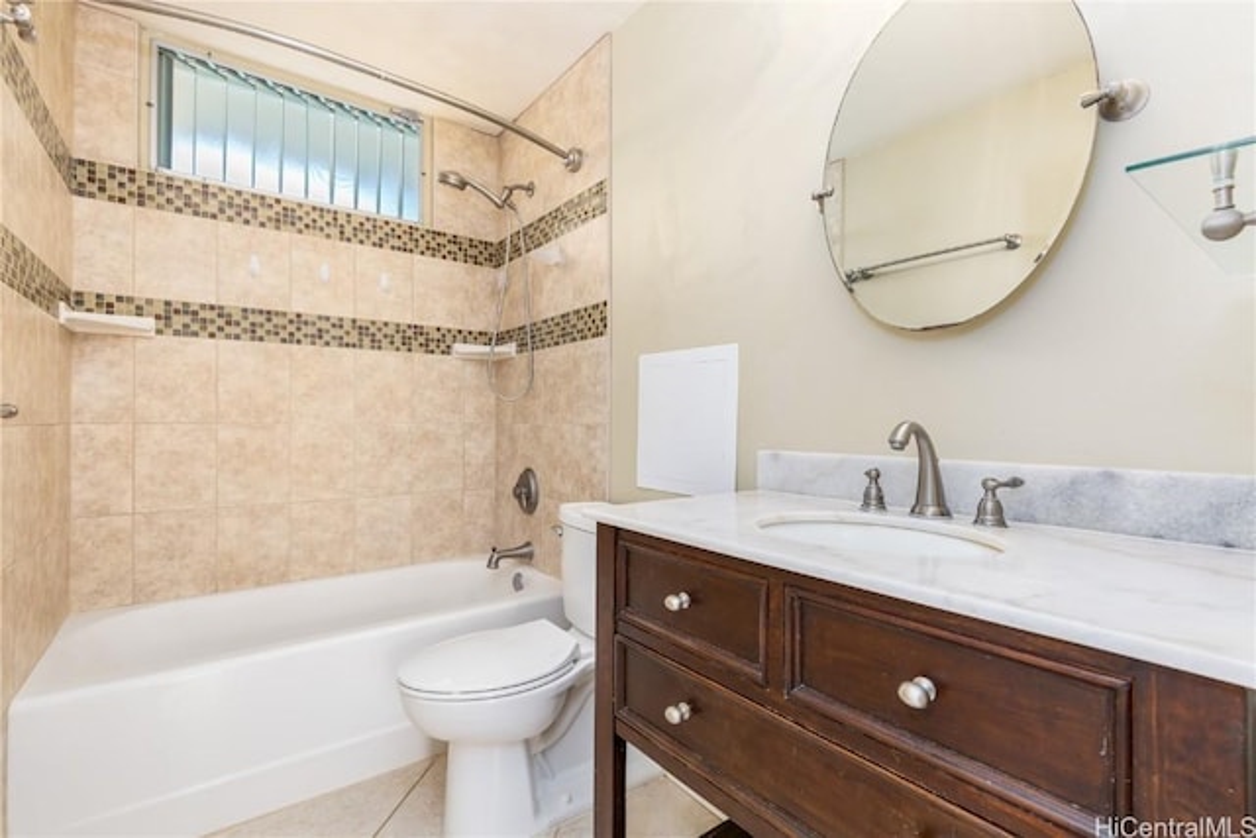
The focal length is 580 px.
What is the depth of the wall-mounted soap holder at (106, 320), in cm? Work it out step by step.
Edge pixels: (57, 315), (156, 331)
True span ≈ 32.0 cm
Span in pixels = √((156 - 57)² + (331 - 315)²) = 100 px
Distance from the camera = focal length · true span / span in pixels = 580 · 32.0 / 100 = 185.6 cm
